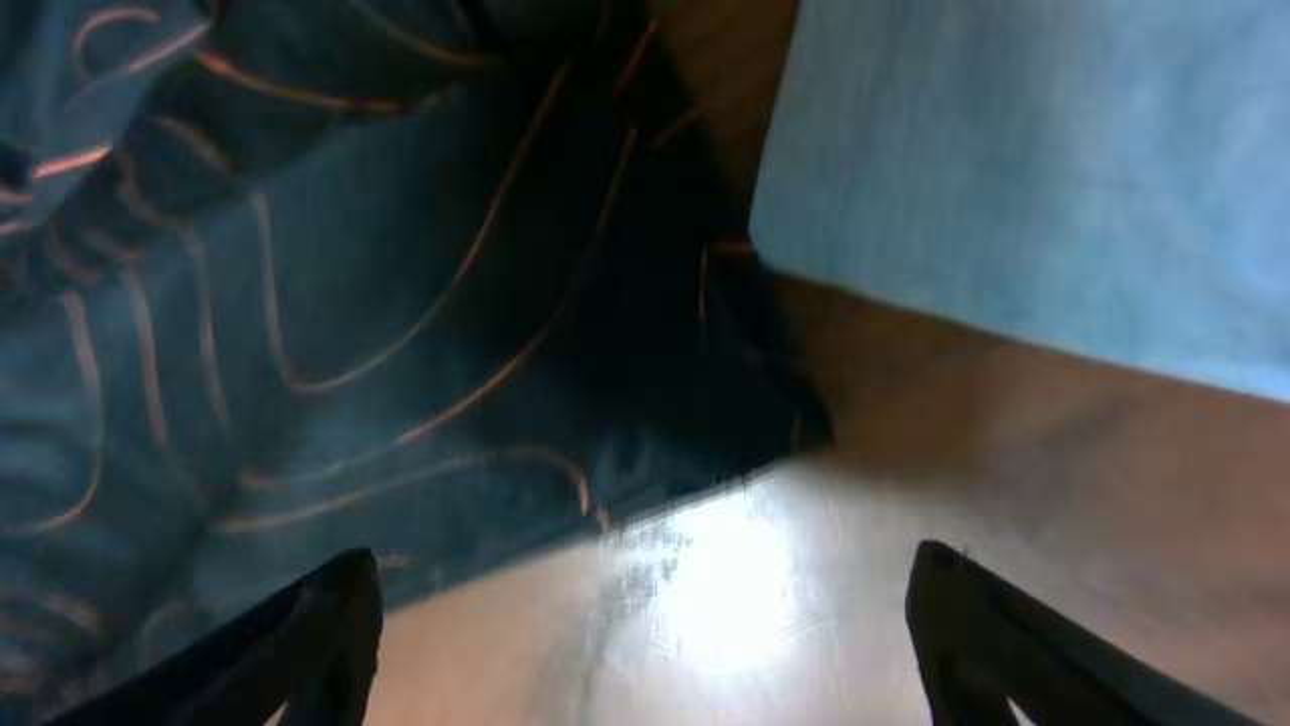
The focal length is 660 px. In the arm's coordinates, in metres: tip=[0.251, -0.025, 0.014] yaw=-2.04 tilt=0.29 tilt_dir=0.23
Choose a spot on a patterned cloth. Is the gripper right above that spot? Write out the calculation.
Patterned cloth: at (392, 331)
Spot straight below the gripper: (666, 519)
Gap right in the image ≈ -0.053 m
Gap up in the image ≈ 0.033 m
Image right, in the arm's axes = (cos(yaw), sin(yaw)) = (cos(-2.04), sin(-2.04)) = (-0.452, -0.892)
Image up, in the arm's axes = (-sin(yaw), cos(yaw)) = (0.892, -0.452)
Move = gap right × image right + gap up × image up = -0.053 × (-0.452, -0.892) + 0.033 × (0.892, -0.452) = (0.053, 0.032) m
Goal = tip + move = (0.251, -0.025) + (0.053, 0.032) = (0.304, 0.007) m
Distance to move = √(0.053² + 0.032²) = 0.062 m
Lined up (within 0.02 m)? 0.062 ≥ 0.02, so no
